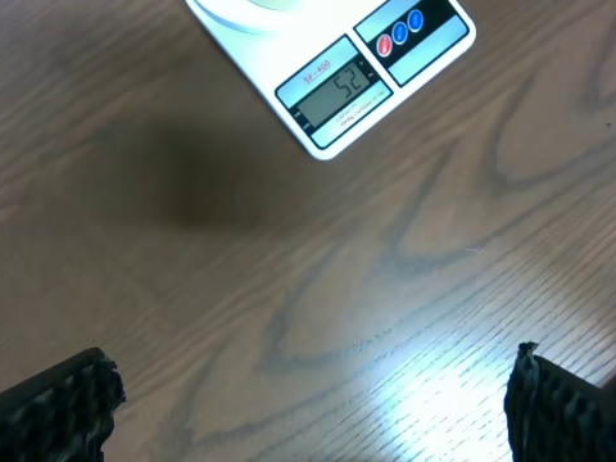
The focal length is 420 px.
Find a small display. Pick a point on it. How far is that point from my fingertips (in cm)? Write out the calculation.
Where the fingertips would meet: pixel (311, 379), depth ~ 9.5 cm
Small display: pixel (347, 84), depth ~ 29.7 cm
Ahead = object depth - fingertip depth = 29.7 - 9.5 = 20.2 cm
Right of the fingertips ~ 2.4 cm
Down from the fingertips ~ -13.9 cm
Distance = sqrt(ahead**2 + right**2 + down**2) = sqrt(20.2**2 + 2.4**2 + (-13.9)**2) = 24.6 cm
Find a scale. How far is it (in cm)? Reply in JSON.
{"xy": [335, 57], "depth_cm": 29.7}
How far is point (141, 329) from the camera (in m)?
0.307
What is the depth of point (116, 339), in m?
0.307
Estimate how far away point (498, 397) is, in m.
0.292
